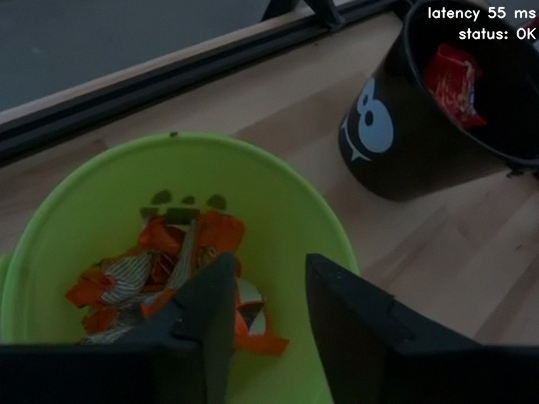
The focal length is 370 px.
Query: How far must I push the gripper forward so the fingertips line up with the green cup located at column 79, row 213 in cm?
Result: Approximately 5.6 cm.
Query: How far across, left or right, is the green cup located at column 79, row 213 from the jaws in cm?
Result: 8.3 cm left.
